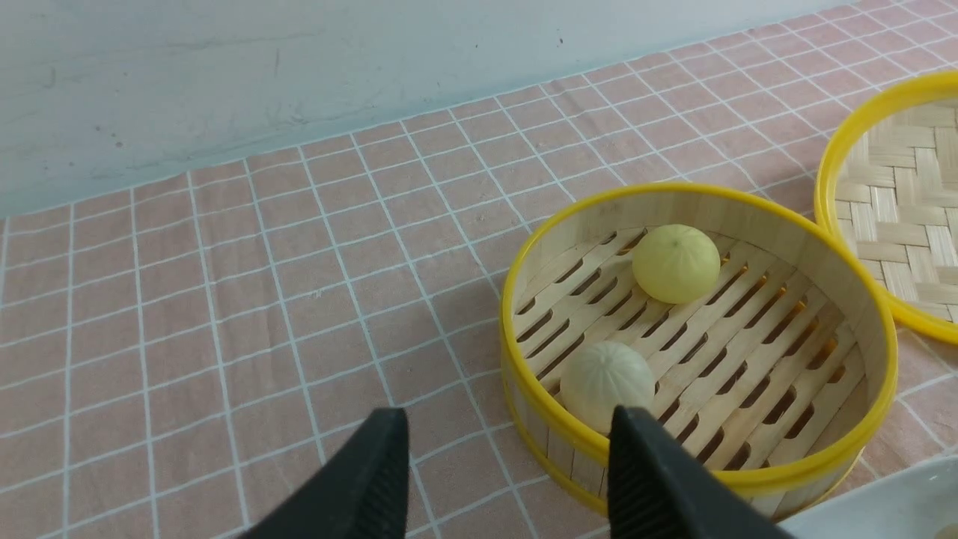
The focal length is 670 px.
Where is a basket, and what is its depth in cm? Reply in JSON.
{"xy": [773, 360], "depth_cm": 41.7}
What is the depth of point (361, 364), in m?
0.453
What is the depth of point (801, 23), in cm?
76.2
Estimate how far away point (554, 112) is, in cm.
65.3
